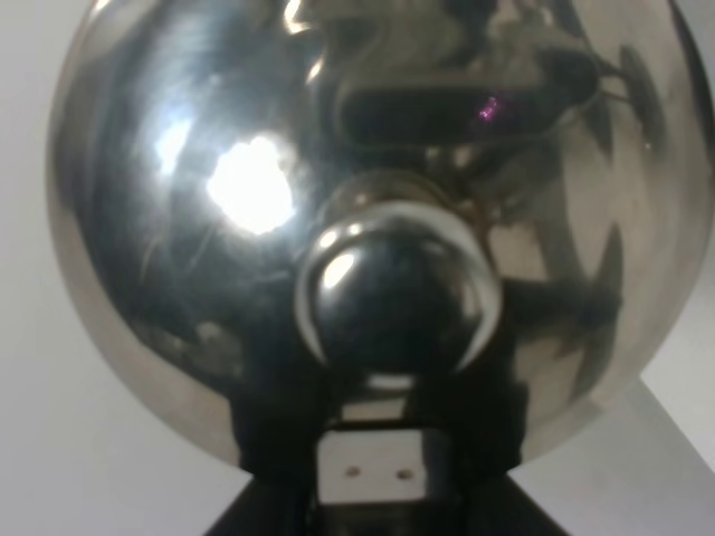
### Depth to the spot at pixel (16, 354), please. Say it as you would aloud.
Thirteen inches

### What's the camera depth reading for the spot at pixel (46, 32)? Say it as you would aloud.
Twelve inches

### distance from the spot at pixel (29, 108) to the spot at pixel (11, 313)? Say it as you would aloud.
Four inches

